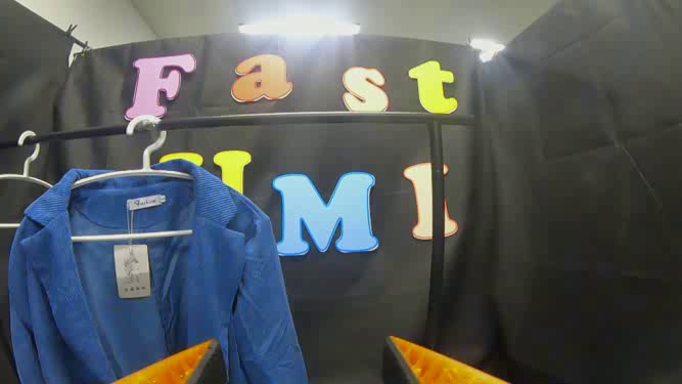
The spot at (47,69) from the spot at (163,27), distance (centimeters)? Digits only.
195.3
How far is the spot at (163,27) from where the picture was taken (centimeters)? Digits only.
229.9
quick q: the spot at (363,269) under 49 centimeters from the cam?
No.
